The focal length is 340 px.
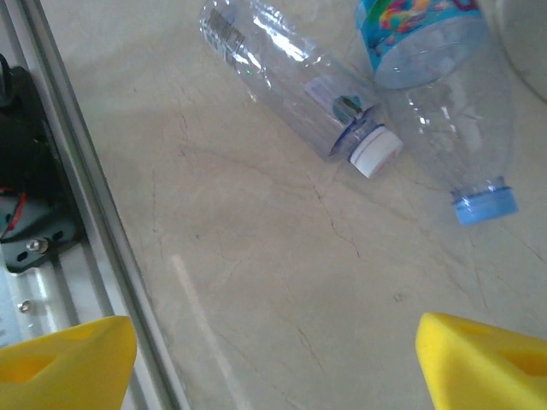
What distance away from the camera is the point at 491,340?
7.3 centimetres

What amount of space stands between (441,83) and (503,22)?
4.46 inches

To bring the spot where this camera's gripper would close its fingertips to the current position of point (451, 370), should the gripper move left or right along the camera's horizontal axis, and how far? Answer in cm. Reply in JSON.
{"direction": "right", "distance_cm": 4.0}

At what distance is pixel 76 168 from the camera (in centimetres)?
29.7

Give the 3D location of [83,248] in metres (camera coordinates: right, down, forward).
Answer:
(-0.155, 0.035, 0.277)

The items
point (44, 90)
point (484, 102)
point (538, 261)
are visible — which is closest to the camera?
point (484, 102)

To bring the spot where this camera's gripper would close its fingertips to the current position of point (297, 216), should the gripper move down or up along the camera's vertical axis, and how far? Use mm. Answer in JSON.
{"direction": "up", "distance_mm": 27}

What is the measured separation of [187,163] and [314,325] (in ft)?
0.53

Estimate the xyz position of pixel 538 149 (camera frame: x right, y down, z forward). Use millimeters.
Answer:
(187, -40, 232)

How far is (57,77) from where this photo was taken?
0.33m

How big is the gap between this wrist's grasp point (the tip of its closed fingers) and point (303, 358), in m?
0.15

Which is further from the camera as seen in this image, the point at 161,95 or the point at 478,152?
the point at 161,95

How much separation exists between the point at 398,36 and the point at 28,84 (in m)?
0.33

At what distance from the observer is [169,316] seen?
25.0cm

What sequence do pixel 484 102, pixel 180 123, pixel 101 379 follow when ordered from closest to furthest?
pixel 101 379 → pixel 484 102 → pixel 180 123

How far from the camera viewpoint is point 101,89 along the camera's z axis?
31.4 cm

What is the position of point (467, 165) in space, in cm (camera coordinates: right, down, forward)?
(11.8, -2.4, 19.9)

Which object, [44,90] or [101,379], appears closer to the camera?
[101,379]

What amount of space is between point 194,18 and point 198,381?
312 millimetres

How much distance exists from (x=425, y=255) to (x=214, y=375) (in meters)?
0.17

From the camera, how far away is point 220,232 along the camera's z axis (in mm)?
259

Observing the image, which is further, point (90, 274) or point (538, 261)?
point (90, 274)

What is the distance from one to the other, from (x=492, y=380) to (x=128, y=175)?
28.2cm

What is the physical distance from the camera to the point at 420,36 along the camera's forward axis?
19.5cm

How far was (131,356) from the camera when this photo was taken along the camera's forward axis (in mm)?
92

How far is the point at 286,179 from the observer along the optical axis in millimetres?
259

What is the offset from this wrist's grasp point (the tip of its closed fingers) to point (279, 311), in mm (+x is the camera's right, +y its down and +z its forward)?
(5, 39, 144)
